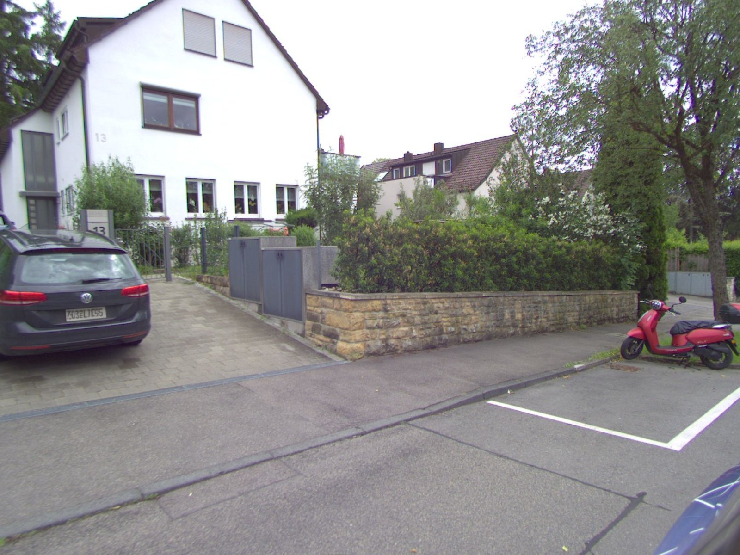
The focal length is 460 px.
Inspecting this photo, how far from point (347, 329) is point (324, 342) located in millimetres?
627

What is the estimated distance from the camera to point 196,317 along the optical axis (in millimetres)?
7981

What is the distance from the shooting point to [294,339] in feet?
24.3

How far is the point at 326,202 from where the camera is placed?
9.86 meters

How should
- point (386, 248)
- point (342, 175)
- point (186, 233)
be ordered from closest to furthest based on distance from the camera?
point (386, 248)
point (342, 175)
point (186, 233)

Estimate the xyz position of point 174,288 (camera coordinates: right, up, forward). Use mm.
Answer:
(-4364, -236, 9966)

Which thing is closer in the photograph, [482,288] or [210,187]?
[482,288]

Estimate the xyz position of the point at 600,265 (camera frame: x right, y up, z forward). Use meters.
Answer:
(6.52, 0.32, 13.49)

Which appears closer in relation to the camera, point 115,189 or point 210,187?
point 115,189

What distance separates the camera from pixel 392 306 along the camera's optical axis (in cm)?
736

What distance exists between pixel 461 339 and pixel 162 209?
11780 millimetres

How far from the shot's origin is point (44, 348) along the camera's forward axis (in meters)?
4.73

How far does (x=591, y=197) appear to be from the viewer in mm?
15124

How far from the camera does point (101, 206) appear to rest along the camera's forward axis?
37.1 ft

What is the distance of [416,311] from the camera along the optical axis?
7712mm

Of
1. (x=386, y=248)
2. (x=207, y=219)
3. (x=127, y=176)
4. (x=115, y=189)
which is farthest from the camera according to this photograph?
(x=207, y=219)

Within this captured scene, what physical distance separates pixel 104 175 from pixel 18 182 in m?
9.54

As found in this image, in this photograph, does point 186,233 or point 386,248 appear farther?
point 186,233

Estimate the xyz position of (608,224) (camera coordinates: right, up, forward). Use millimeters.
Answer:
(7730, 1669, 15408)

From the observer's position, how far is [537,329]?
1065 cm

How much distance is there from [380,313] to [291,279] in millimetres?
1751

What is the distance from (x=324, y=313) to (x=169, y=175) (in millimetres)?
11000

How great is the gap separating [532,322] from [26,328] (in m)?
9.30
